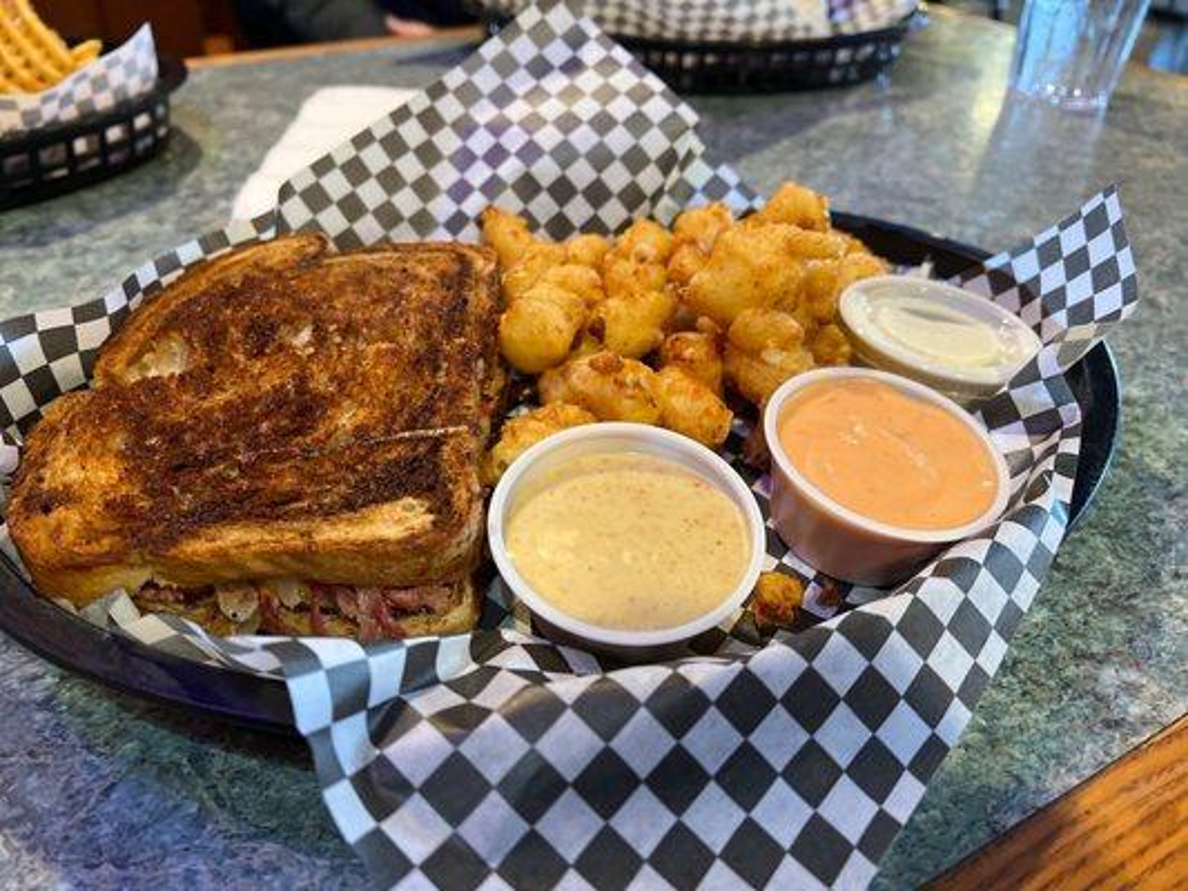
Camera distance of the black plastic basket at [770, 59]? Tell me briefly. The black plastic basket at [770, 59] is at a depth of 26.8 inches.
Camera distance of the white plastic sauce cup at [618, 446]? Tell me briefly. The white plastic sauce cup at [618, 446] is at a depth of 15.6 inches.
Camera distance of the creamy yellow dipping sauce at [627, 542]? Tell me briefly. The creamy yellow dipping sauce at [627, 542] is at a depth of 14.4 inches.
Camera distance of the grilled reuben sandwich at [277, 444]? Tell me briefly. The grilled reuben sandwich at [277, 444] is at a depth of 14.9 inches.
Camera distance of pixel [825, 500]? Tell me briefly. Pixel [825, 500] is at a depth of 14.9 inches.
